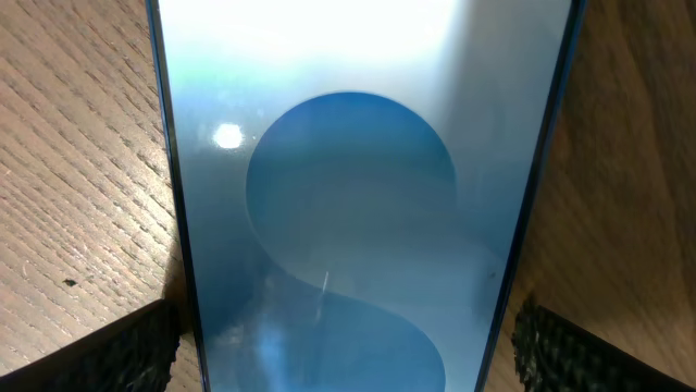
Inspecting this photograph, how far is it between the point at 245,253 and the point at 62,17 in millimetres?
62

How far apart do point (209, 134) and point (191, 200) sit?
17 millimetres

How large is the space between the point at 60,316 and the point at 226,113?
78 millimetres

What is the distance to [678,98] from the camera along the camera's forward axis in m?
0.075

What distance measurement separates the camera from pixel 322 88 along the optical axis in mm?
74

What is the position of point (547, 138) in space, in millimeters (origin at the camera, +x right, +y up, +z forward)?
(44, 13, 79)

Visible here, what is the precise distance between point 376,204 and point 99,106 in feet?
0.216

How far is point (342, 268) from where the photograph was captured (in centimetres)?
9.0

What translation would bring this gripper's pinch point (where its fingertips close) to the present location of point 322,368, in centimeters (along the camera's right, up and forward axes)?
(-0.7, -1.6, 0.6)

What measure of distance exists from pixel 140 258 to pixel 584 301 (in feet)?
0.389

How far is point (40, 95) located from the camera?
0.077 metres

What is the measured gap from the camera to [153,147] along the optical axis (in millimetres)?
81

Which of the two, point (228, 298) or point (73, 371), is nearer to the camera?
point (73, 371)

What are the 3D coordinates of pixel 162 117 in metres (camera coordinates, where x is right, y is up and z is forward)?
(-0.042, 0.018, 0.077)

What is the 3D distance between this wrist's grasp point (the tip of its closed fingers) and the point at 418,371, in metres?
0.027

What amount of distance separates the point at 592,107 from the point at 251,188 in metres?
0.078

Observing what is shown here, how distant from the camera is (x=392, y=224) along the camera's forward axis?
85 millimetres

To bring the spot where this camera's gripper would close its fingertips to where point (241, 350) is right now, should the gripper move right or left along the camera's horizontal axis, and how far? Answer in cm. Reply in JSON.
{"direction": "left", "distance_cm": 3.0}

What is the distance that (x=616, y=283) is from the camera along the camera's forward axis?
3.64 inches

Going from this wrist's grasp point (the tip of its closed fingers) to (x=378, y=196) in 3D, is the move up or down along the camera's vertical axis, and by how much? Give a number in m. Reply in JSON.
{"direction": "up", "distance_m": 0.034}

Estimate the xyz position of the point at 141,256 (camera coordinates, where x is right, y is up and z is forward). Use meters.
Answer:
(-0.054, -0.016, 0.091)

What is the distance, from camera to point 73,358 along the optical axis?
6.2 centimetres

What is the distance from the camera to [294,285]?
0.301ft

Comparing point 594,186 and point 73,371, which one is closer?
point 73,371

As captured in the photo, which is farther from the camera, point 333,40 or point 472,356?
point 472,356
